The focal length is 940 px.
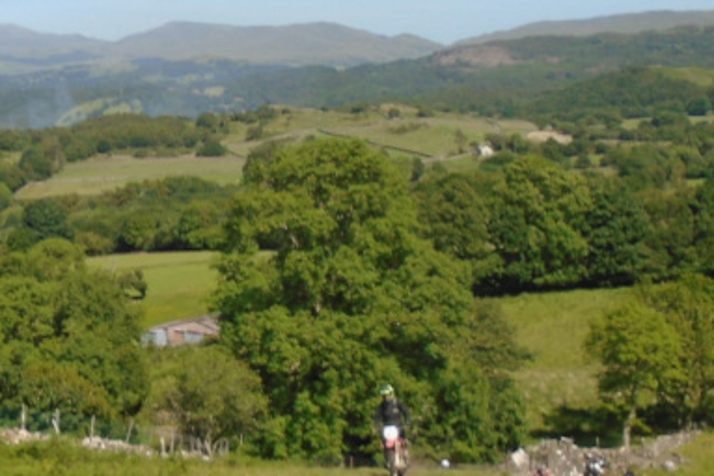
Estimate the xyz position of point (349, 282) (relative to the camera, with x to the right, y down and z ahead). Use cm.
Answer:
(-20, 119, 2516)

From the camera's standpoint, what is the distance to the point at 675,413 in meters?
36.1

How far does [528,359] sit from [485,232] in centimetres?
2305

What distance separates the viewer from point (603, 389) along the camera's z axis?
113 feet

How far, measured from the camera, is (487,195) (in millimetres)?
72463

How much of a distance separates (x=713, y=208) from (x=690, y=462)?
135ft

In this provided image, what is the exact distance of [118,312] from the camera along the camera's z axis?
40353 mm

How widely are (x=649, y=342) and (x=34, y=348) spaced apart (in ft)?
74.7

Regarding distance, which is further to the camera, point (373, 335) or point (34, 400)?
point (34, 400)

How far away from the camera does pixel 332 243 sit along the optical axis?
26512mm

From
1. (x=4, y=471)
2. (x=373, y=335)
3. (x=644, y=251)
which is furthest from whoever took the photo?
(x=644, y=251)

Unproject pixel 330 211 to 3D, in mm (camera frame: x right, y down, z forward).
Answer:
(-742, -743, 26638)

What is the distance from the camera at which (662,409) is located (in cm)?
3692

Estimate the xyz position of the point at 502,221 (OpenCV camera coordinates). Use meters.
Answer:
(9.96, -1.16, 64.46)

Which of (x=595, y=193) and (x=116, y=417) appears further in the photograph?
(x=595, y=193)

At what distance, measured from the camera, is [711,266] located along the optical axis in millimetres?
60655

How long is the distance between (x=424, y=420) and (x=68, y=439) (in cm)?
1061

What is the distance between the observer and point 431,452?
25.5 metres

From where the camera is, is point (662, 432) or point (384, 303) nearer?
point (384, 303)

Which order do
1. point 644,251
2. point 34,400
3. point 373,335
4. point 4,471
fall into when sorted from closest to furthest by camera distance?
1. point 4,471
2. point 373,335
3. point 34,400
4. point 644,251

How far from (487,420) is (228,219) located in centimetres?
977

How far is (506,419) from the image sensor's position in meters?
29.3

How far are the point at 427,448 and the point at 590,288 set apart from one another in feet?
133
